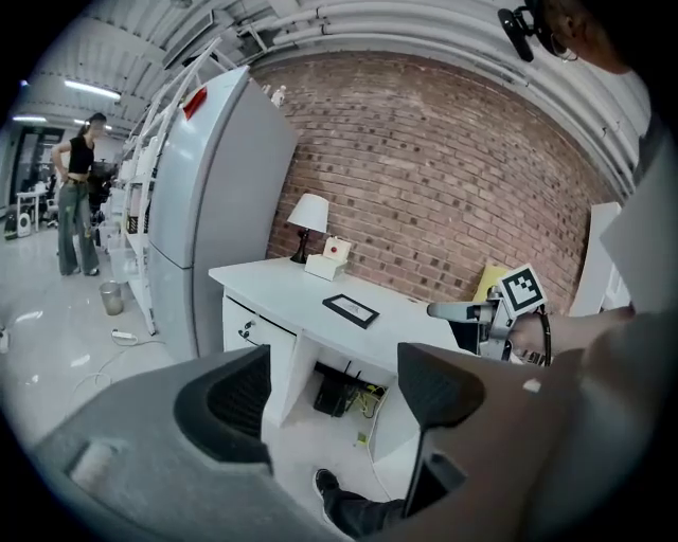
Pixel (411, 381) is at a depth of 7 centimetres.
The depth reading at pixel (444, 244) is 77 centimetres.
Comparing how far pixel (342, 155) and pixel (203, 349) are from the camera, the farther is pixel (342, 155).
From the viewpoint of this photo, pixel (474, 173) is 66 centimetres away.
